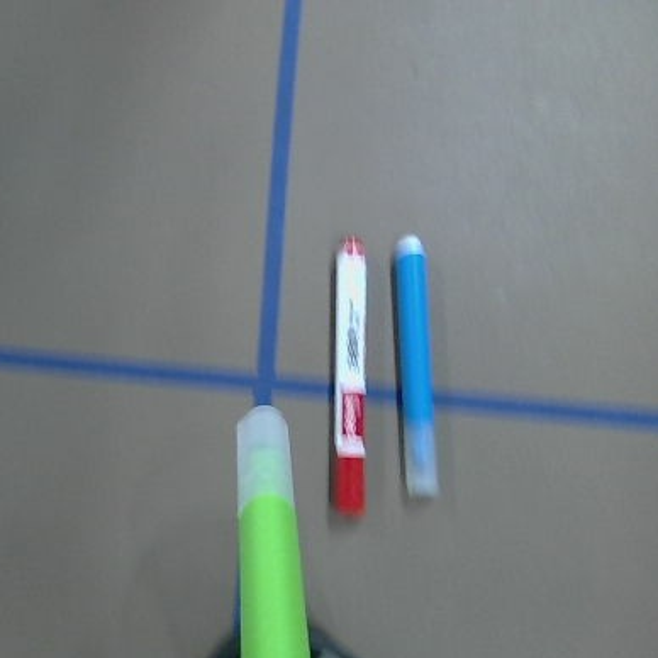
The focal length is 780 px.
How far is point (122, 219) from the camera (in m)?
0.447
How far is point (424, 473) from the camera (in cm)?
41.0
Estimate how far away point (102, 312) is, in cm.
44.0
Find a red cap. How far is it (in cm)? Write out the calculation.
Location: (346, 467)
Edge pixels: (348, 457), (348, 514)
Apparent span = 514 - 457 = 57 px
True span ≈ 3.0 cm
Distance = focal length × true span / apparent span = 780 × 3.0 / 57 = 41.1 cm
